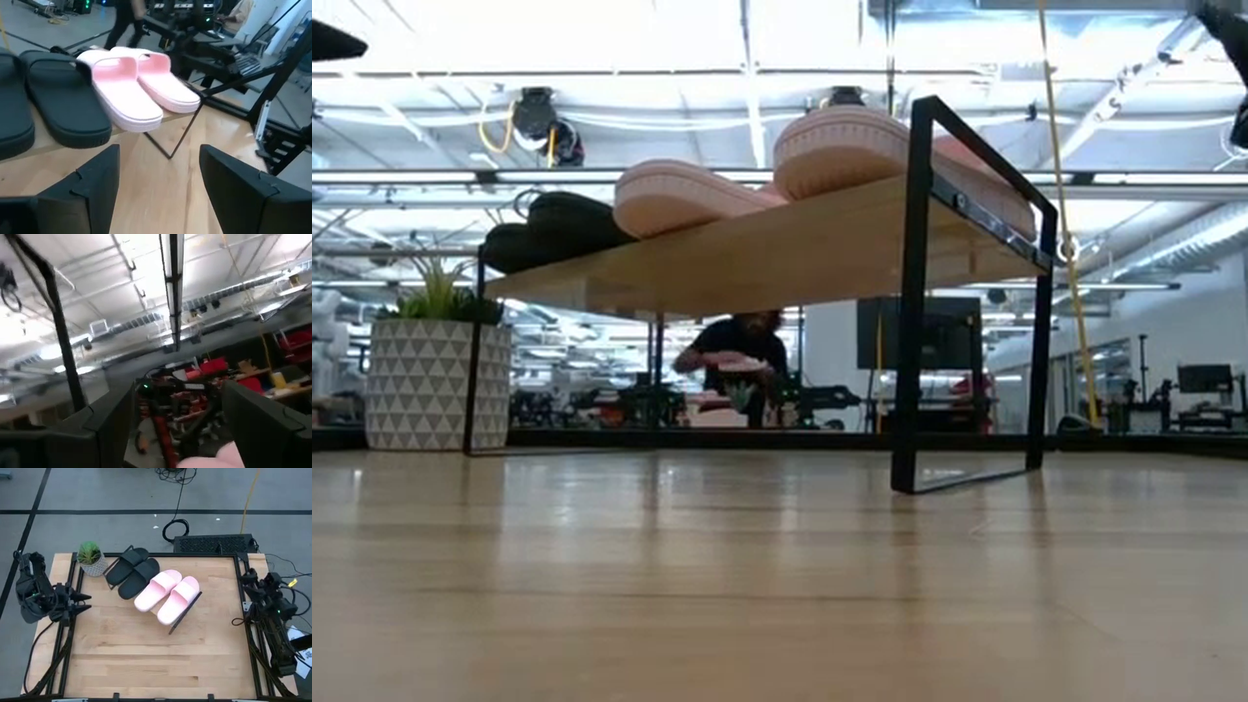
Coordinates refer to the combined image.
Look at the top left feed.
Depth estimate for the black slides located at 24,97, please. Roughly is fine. 25 centimeters or so.
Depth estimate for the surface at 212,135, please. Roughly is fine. 68 centimeters or so.
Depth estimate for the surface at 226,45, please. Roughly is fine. 82 centimeters or so.
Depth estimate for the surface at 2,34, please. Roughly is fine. 258 centimeters or so.
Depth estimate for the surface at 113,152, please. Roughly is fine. 9 centimeters or so.
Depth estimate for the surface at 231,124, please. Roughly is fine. 79 centimeters or so.
